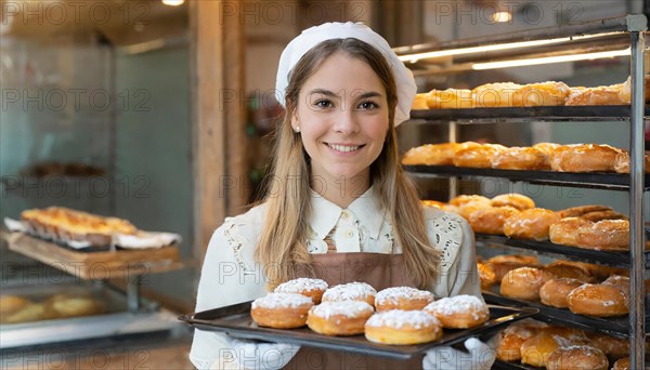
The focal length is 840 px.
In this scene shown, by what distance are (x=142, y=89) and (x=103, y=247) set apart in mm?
2002

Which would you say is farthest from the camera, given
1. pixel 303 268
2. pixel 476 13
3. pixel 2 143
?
pixel 2 143

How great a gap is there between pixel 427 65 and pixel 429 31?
46.9 inches

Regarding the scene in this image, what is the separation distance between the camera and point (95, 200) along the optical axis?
6.11 m

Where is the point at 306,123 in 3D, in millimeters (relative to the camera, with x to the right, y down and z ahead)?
(-51, -164, 2256)

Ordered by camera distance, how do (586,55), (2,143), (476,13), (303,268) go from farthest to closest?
(2,143), (476,13), (586,55), (303,268)

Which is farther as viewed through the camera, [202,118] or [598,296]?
[202,118]

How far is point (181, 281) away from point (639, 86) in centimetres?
387

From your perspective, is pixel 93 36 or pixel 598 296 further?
pixel 93 36

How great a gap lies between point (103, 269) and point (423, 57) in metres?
1.95

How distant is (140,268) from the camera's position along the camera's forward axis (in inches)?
169

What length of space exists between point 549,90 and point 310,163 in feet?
3.06

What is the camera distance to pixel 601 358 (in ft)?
9.11

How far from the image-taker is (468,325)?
74.0 inches

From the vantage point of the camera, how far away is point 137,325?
4293mm

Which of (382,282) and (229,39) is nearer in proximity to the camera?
(382,282)

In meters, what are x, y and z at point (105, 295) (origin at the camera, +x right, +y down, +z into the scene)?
(-1.25, 0.63, 4.80)

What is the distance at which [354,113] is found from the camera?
221 cm

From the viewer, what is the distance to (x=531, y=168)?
3.02 m

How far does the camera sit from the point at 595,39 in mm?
2730

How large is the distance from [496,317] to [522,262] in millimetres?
1344

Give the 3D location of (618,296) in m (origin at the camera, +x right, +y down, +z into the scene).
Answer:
(0.93, 0.36, 2.68)

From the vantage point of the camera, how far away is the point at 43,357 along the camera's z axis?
12.8 feet
